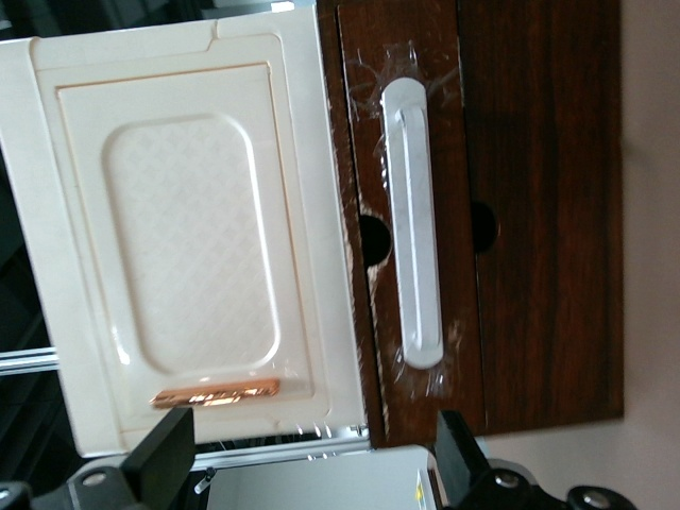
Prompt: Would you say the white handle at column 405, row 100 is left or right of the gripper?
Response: Right, as far as I can tell.

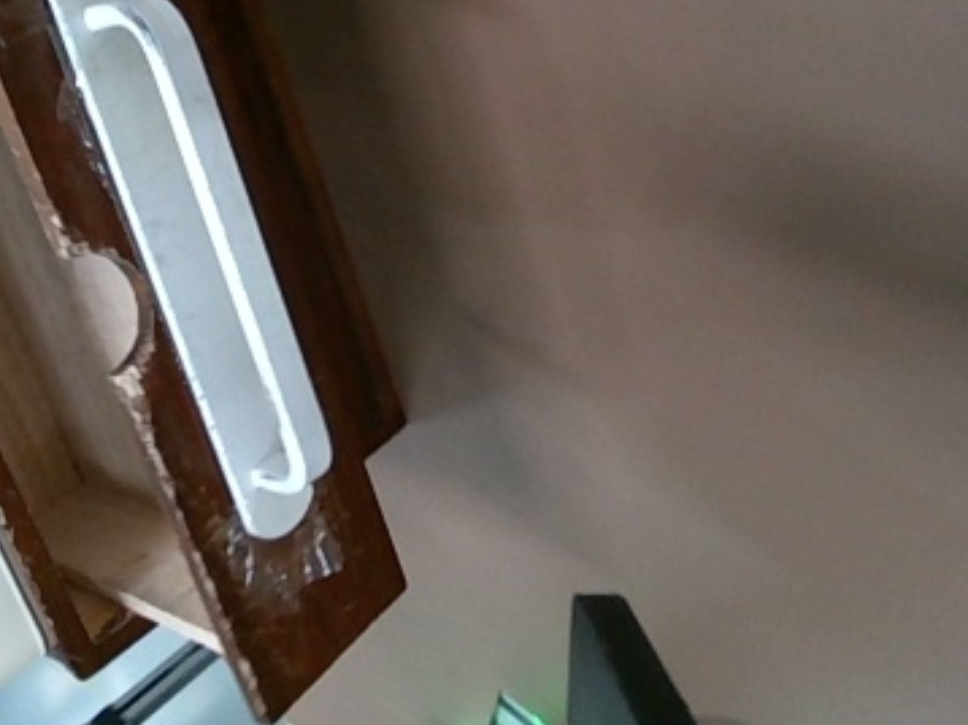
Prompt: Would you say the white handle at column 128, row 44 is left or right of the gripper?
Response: Left, as far as I can tell.

